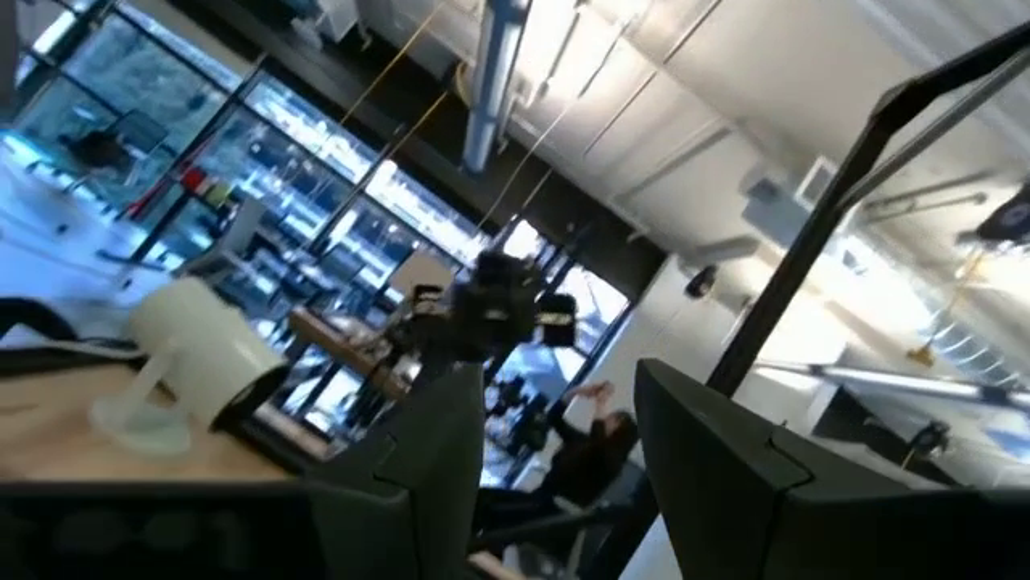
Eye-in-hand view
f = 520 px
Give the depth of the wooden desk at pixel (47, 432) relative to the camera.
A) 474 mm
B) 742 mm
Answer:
A
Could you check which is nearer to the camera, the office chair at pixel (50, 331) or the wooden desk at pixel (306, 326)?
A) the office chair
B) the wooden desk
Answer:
A
